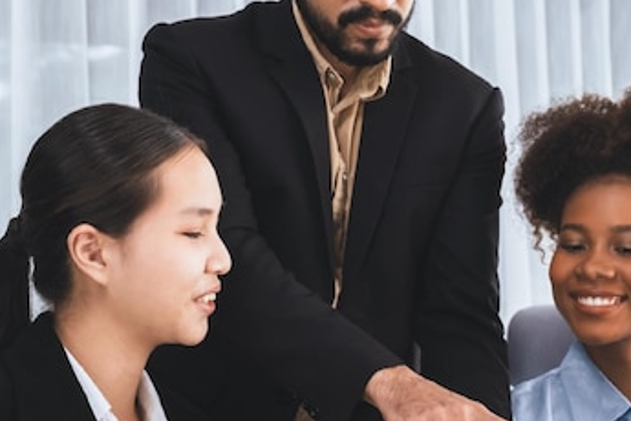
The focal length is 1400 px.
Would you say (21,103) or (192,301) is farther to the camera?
(21,103)

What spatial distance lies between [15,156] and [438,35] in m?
1.12

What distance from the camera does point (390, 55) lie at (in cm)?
177

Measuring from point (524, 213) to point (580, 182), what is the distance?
0.60 feet

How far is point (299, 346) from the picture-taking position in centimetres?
154

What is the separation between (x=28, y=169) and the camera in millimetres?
1562

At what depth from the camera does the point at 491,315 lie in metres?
1.80

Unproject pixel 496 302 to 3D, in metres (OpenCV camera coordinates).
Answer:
(0.24, 0.12, 1.82)

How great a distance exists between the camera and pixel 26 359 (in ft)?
4.80

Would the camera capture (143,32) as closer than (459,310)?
No

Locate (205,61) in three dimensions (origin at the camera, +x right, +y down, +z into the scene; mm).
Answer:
(-136, -185, 1748)

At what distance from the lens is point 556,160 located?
2010 mm

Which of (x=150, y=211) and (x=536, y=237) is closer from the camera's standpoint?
(x=150, y=211)

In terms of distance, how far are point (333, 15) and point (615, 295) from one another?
53 centimetres

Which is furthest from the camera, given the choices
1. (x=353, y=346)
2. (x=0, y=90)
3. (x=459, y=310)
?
(x=0, y=90)

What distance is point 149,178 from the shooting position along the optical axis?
154cm

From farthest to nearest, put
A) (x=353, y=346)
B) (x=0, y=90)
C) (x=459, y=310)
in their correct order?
(x=0, y=90)
(x=459, y=310)
(x=353, y=346)

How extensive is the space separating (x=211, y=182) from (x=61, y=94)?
4.73 feet

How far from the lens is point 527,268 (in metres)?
3.50

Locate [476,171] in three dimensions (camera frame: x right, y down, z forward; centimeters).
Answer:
(21, -5, 182)

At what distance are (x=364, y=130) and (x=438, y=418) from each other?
51 cm

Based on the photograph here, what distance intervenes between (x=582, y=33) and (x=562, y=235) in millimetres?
1916

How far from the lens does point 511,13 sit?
139 inches
